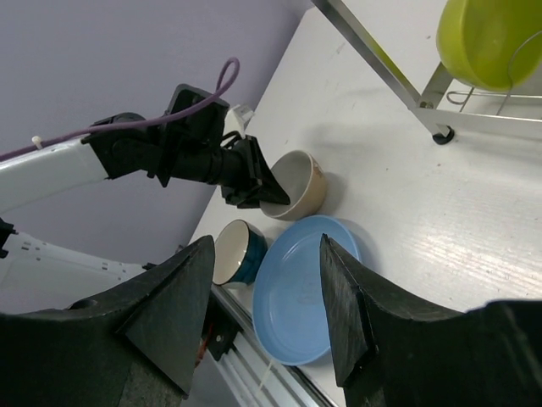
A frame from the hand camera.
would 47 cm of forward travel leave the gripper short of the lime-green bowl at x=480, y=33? No
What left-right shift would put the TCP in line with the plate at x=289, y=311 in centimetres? Right 2.0 cm
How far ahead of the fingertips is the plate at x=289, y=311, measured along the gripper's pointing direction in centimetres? 10.0 cm
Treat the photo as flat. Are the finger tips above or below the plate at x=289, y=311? Above
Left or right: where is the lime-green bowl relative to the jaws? Right
